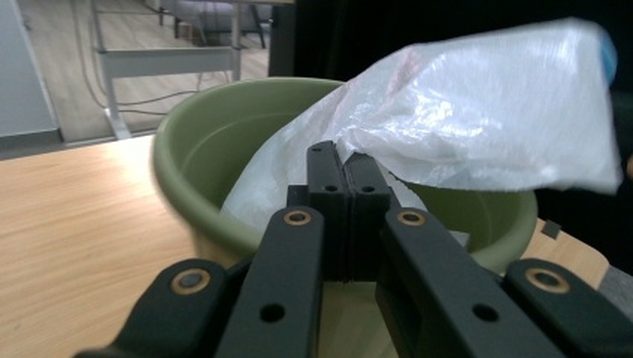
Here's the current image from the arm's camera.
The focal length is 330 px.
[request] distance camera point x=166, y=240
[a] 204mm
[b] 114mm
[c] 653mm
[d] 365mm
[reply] [d] 365mm
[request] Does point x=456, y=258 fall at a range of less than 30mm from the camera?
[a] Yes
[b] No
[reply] [b] No
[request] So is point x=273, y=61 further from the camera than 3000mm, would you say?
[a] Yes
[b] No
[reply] [b] No
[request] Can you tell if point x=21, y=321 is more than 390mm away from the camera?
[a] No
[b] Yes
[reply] [a] No
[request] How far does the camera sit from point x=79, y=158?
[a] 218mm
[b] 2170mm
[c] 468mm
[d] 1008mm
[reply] [c] 468mm
